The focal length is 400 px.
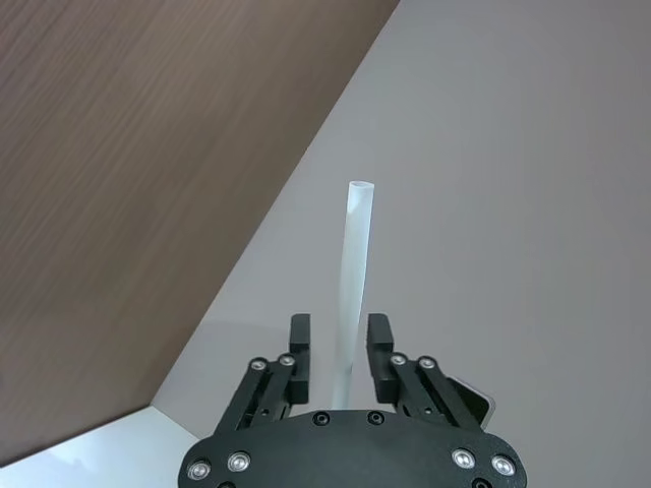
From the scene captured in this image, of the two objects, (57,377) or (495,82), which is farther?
(495,82)

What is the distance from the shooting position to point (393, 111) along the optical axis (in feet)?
2.566

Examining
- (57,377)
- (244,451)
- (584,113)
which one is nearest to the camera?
(244,451)

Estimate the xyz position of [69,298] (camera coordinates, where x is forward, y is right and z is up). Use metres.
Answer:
(0.418, -0.269, -0.055)

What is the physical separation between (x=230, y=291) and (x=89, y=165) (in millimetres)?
476

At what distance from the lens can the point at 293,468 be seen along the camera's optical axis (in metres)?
0.099

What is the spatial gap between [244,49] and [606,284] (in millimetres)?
652

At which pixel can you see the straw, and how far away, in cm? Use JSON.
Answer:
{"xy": [356, 264], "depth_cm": 15.3}

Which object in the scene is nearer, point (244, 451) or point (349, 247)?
point (244, 451)

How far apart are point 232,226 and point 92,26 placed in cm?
42.3

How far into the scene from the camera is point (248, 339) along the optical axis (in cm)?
78.5

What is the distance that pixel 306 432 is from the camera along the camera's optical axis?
0.110 meters

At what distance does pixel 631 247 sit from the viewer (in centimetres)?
64.8

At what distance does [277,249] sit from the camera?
79.7cm

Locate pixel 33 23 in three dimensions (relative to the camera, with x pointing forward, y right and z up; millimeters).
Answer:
(255, -187, 143)

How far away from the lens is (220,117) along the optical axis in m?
0.494

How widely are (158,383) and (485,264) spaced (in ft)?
2.135

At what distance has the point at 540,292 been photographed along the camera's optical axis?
0.668m
